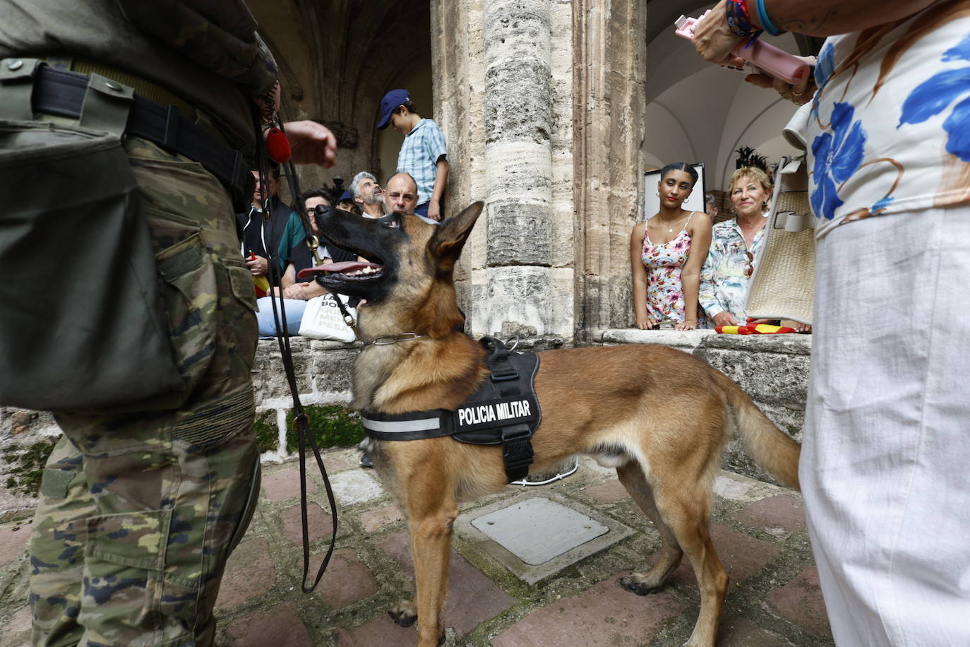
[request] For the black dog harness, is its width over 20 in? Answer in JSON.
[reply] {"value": false}
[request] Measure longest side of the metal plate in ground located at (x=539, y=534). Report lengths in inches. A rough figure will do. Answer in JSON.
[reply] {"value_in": 17}
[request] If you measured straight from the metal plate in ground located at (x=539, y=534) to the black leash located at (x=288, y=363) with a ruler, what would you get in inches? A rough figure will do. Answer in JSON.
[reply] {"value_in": 30}
